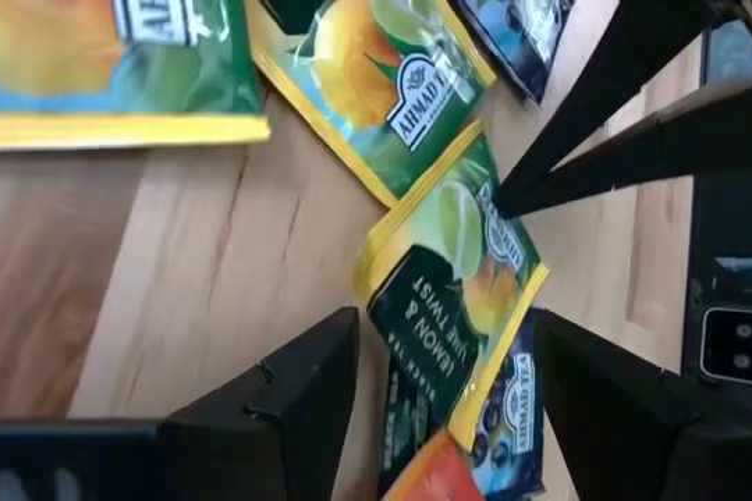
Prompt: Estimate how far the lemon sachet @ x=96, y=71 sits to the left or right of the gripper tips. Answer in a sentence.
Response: The lateral offset of the lemon sachet @ x=96, y=71 from the gripper fingertips is 0.061m left.

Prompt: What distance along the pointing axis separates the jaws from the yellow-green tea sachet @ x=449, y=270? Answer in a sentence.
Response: For the fingertips to be even with the yellow-green tea sachet @ x=449, y=270, the arm must advance 0.020m.

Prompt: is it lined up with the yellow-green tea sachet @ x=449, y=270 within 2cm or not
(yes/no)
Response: Yes

